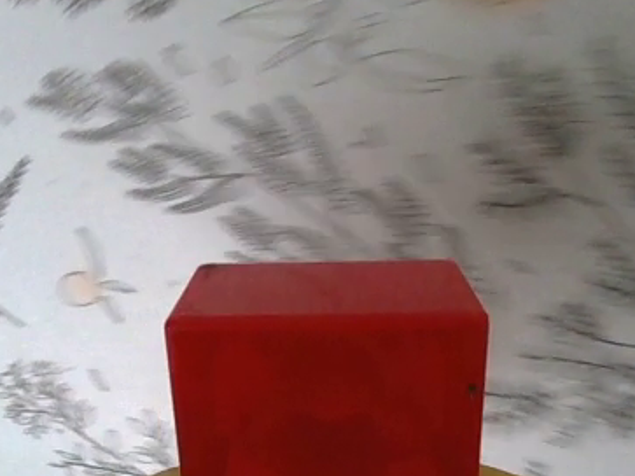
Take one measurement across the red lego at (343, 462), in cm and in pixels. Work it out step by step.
Real size ≈ 2.9 cm
Opposite edges: (181, 462), (478, 462)
Size in pixels = 478 - 181 = 297 px
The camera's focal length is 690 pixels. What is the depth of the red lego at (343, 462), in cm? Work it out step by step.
Depth = focal length · real size / size in pixels = 690 · 2.9 / 297 = 6.7 cm
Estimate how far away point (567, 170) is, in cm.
14.5
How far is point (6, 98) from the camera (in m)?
0.148
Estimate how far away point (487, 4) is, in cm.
14.1
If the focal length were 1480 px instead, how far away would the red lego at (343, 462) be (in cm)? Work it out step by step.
Depth = focal length · real size / size in pixels = 1480 · 2.9 / 297 = 14.5 cm
